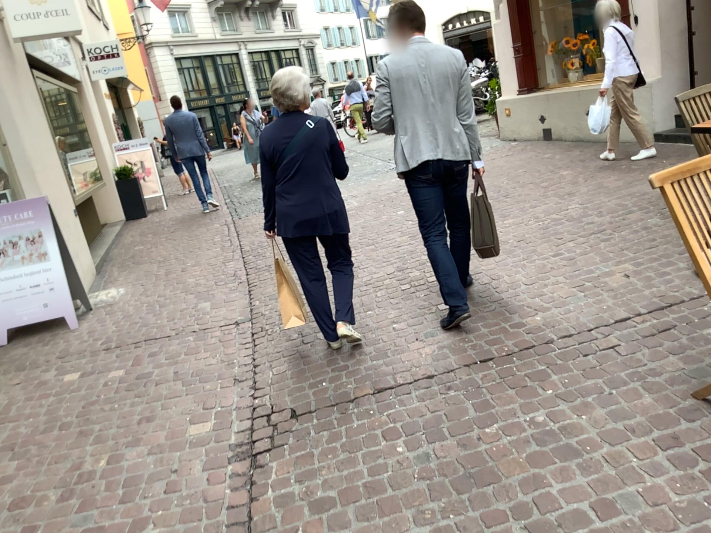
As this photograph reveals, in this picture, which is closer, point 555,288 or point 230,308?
point 555,288

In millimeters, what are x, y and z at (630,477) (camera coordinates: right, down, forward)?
(947, 710, 1980)

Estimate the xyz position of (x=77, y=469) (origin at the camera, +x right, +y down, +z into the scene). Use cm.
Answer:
(-129, 96, 279)

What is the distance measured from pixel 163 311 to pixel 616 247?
11.5ft

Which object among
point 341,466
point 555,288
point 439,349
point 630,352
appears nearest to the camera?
point 341,466

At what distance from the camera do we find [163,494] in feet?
8.19

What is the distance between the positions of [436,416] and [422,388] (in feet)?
0.86

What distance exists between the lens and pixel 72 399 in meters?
3.54

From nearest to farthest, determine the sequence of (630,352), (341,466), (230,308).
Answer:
1. (341,466)
2. (630,352)
3. (230,308)

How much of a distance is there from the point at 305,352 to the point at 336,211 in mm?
927

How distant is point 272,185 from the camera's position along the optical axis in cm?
322

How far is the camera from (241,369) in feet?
11.7

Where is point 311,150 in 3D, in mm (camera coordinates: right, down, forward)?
(-199, -612, 3076)

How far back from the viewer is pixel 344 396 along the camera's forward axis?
2.95 m

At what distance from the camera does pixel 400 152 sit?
10.8 ft

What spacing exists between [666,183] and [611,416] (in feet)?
2.99

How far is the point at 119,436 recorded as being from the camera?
9.94 feet

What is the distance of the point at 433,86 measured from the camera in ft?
10.4

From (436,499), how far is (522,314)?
58.7 inches

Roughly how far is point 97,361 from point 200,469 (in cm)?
182

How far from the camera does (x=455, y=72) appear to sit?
10.5ft

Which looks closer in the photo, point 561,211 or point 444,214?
point 444,214

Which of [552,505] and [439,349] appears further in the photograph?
[439,349]
